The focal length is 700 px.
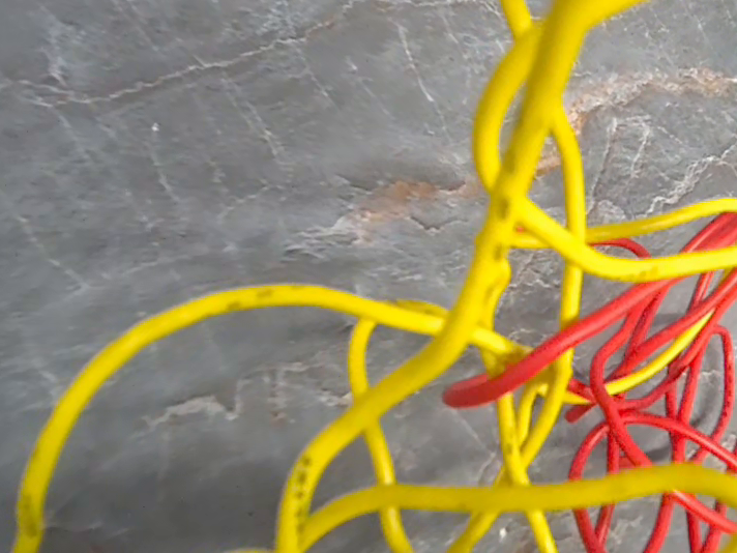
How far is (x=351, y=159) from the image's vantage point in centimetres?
18.0

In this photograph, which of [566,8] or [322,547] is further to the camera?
[322,547]

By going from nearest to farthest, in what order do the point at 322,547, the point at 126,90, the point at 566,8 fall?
the point at 566,8 < the point at 322,547 < the point at 126,90

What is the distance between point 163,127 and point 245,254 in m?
0.030

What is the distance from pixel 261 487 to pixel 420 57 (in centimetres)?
11.3

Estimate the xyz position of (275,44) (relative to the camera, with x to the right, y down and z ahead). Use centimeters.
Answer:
(-2.0, -5.3, 18.4)

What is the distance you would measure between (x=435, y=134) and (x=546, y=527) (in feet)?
0.324

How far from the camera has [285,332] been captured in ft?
0.525

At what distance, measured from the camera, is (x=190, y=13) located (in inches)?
7.06

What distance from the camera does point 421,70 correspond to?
19.5 centimetres

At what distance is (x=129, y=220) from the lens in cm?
15.9

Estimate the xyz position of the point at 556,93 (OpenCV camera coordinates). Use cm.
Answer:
(1.8, -1.6, 6.4)

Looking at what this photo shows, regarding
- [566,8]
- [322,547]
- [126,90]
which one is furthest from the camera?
[126,90]

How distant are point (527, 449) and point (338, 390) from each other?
1.69 inches

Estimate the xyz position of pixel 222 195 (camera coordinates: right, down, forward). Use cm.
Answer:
(-2.9, -1.6, 16.7)

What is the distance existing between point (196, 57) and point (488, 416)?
102 millimetres

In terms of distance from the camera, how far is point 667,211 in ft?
0.688

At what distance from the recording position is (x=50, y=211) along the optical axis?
0.510ft

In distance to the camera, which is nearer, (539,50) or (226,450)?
(539,50)

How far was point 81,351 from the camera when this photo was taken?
0.148 meters

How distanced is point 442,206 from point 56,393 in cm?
9.0

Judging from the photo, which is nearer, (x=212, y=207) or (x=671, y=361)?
(x=212, y=207)

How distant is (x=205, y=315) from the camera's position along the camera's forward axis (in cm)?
15.5
